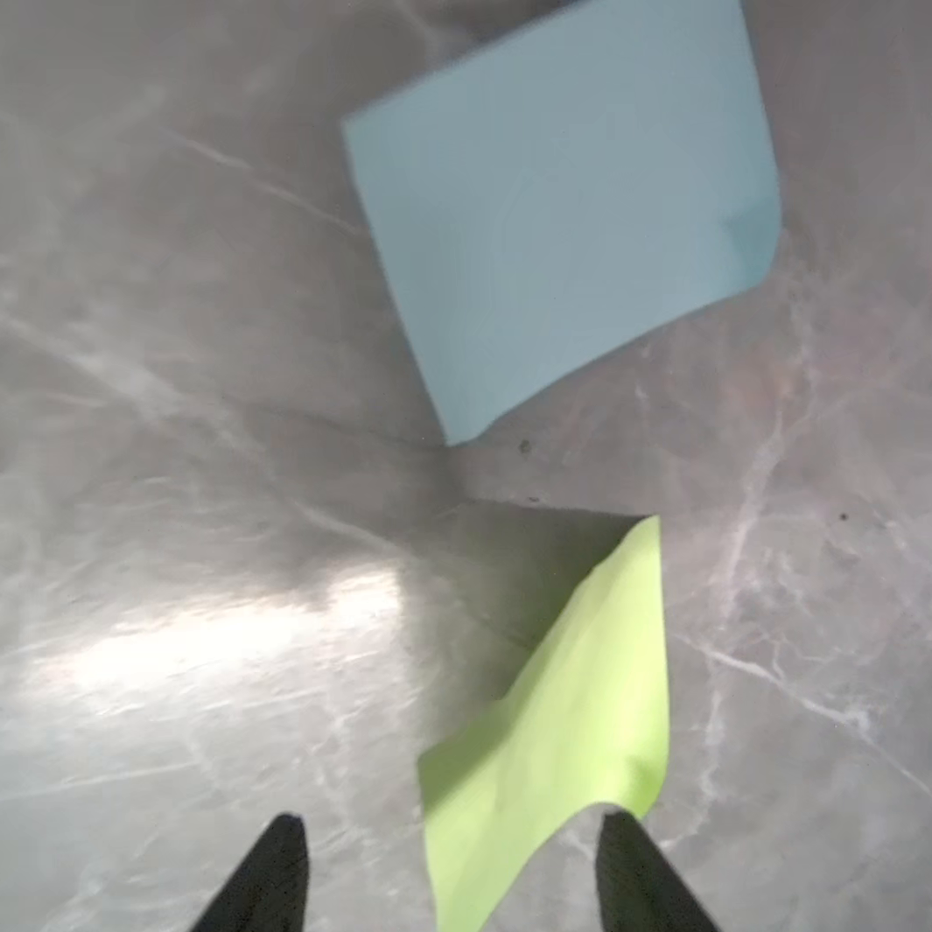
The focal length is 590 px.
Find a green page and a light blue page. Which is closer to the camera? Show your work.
Green page: at (594, 676), depth ≈ 13.9 cm
Light blue page: at (564, 172), depth ≈ 10.4 cm
Compare the depths: 10.4 < 13.9
Closer to the camera: light blue page
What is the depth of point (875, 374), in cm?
12.6
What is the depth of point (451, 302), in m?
0.108
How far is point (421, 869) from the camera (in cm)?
15.5
